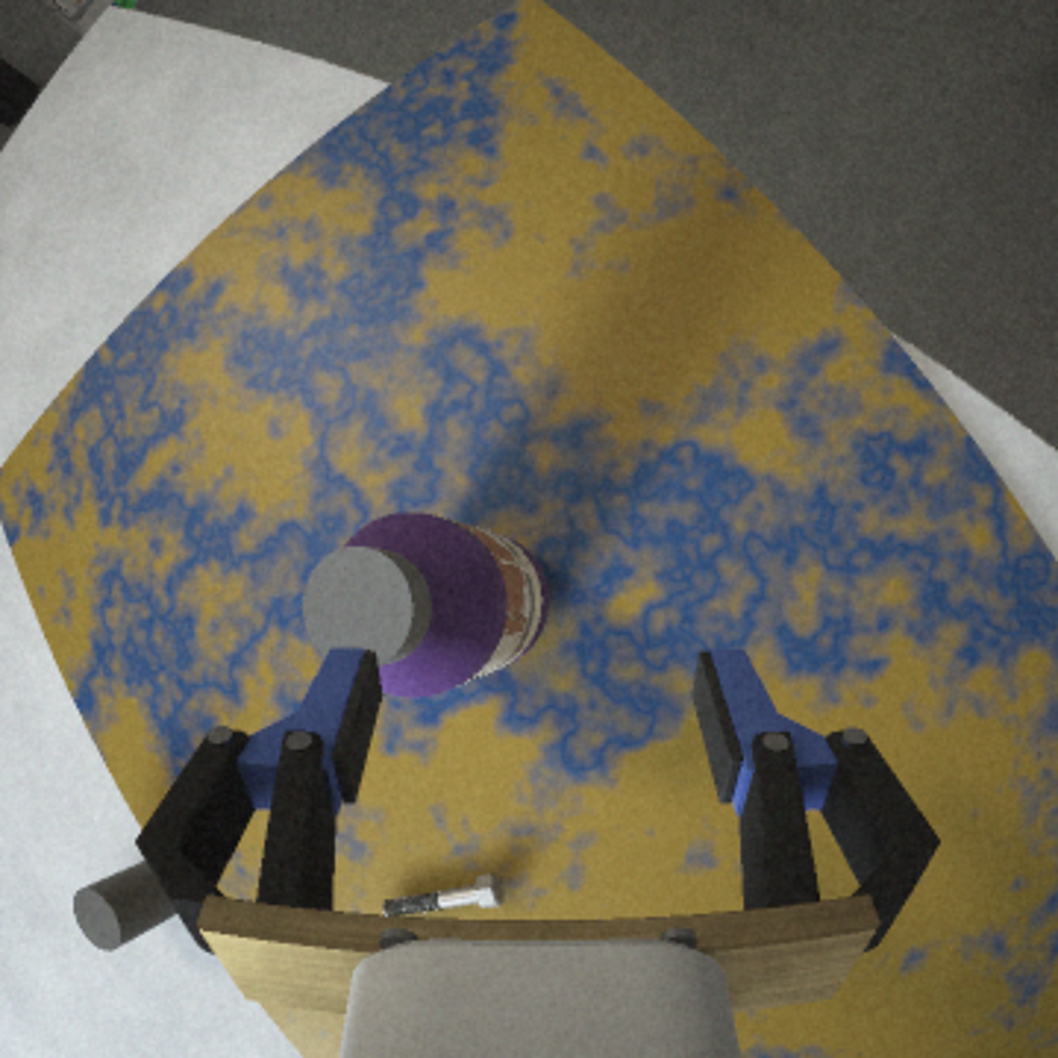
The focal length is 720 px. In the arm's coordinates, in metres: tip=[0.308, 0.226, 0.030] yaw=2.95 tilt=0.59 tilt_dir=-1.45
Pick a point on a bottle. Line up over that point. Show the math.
Bottle: at (427, 601)
Going straight down, the gripper lands at: (604, 634)
Gap right in the picture ≈ -0.032 m
Gap up in the picture ≈ 0.014 m
Picture right, in the arm's axes = (cos(yaw), sin(yaw)) = (cos(2.95), sin(2.95)) = (-0.982, 0.190)
Picture up, in the arm's axes = (-sin(yaw), cos(yaw)) = (-0.190, -0.982)
Move = gap right × picture right + gap up × picture up = -0.032 × (-0.982, 0.190) + 0.014 × (-0.190, -0.982) = (0.029, -0.020) m
New position = tip + move = (0.308, 0.226) + (0.029, -0.020) = (0.337, 0.206) m
Length of the move = √(0.029² + (-0.020)²) = 0.035 m
Lined up already (within 0.02 m)? 0.035 ≥ 0.02, so no
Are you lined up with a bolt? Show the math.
Bolt: at (451, 897)
Going straight down, the gripper lands at: (604, 634)
Gap right in the picture ≈ -0.058 m
Gap up in the picture ≈ -0.108 m
Picture right, in the arm's axes = (cos(yaw), sin(yaw)) = (cos(2.95), sin(2.95)) = (-0.982, 0.190)
Picture up, in the arm's axes = (-sin(yaw), cos(yaw)) = (-0.190, -0.982)
Move = gap right × picture right + gap up × picture up = -0.058 × (-0.982, 0.190) + (-0.108) × (-0.190, -0.982) = (0.077, 0.095) m
New position = tip + move = (0.308, 0.226) + (0.077, 0.095) = (0.385, 0.321) m
Length of the move = √(0.077² + 0.095²) = 0.122 m
Lined up (within 0.02 m)? 0.122 ≥ 0.02, so no
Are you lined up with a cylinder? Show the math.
Cylinder: at (121, 906)
Going straight down, the gripper lands at: (604, 634)
Gap right in the picture ≈ -0.213 m
Gap up in the picture ≈ -0.134 m
Picture right, in the arm's axes = (cos(yaw), sin(yaw)) = (cos(2.95), sin(2.95)) = (-0.982, 0.190)
Picture up, in the arm's axes = (-sin(yaw), cos(yaw)) = (-0.190, -0.982)
Move = gap right × picture right + gap up × picture up = -0.213 × (-0.982, 0.190) + (-0.134) × (-0.190, -0.982) = (0.235, 0.091) m
New position = tip + move = (0.308, 0.226) + (0.235, 0.091) = (0.543, 0.317) m
Length of the move = √(0.235² + 0.091²) = 0.252 m
Lined up (within 0.02 m)? 0.252 ≥ 0.02, so no
